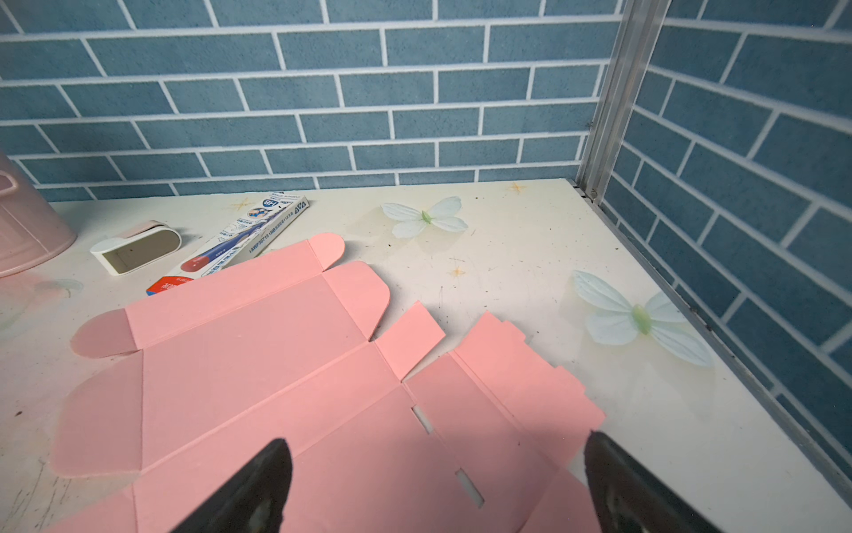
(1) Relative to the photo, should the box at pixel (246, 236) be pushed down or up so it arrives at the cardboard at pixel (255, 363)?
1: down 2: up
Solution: 1
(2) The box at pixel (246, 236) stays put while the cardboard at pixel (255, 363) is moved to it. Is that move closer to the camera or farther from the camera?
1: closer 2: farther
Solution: 2
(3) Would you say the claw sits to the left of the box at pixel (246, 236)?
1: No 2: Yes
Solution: 1
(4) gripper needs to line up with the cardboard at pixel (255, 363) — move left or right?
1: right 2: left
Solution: 2
